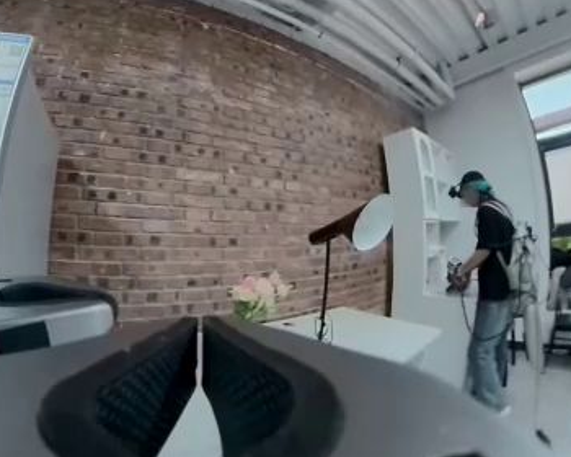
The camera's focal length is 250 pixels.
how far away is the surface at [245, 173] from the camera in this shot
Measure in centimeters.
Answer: Looking through the camera, the surface at [245, 173] is about 118.6 cm away.
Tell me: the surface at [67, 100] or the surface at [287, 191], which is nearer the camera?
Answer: Between the surface at [67, 100] and the surface at [287, 191], the one closer to the camera is the surface at [67, 100].
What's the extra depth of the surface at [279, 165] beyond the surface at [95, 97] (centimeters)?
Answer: The distance from the camera to the surface at [279, 165] exceeds that to the surface at [95, 97] by 61.4 cm.
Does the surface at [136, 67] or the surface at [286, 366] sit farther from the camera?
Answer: Between the surface at [286, 366] and the surface at [136, 67], the one that lies farther from the camera is the surface at [136, 67].
